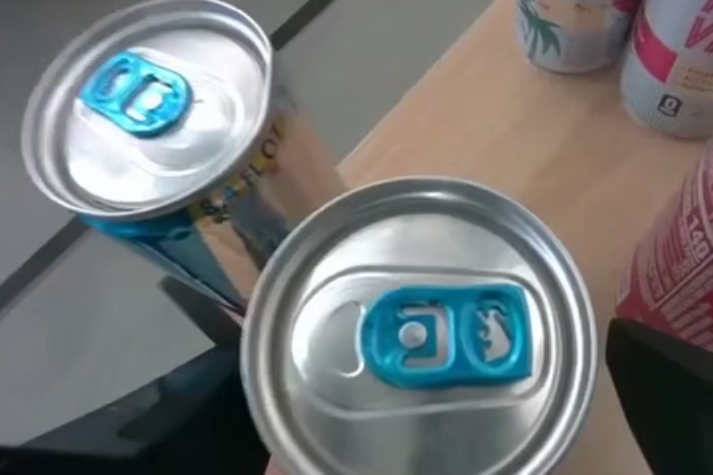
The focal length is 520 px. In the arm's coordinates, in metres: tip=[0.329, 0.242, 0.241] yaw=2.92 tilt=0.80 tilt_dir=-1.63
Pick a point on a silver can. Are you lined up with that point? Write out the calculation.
Silver can: at (420, 342)
Spot straight below the gripper: (452, 339)
Gap right in the image ≈ -0.002 m
Gap up in the image ≈ -0.009 m
Image right, in the arm's axes = (cos(yaw), sin(yaw)) = (cos(2.92), sin(2.92)) = (-0.976, 0.220)
Image up, in the arm's axes = (-sin(yaw), cos(yaw)) = (-0.220, -0.976)
Move = gap right × image right + gap up × image up = -0.002 × (-0.976, 0.220) + (-0.009) × (-0.220, -0.976) = (0.004, 0.008) m
New position = tip + move = (0.329, 0.242) + (0.004, 0.008) = (0.333, 0.250) m
Length of the move = √(0.004² + 0.008²) = 0.009 m
Lined up (within 0.02 m)? 0.009 < 0.02, so yes
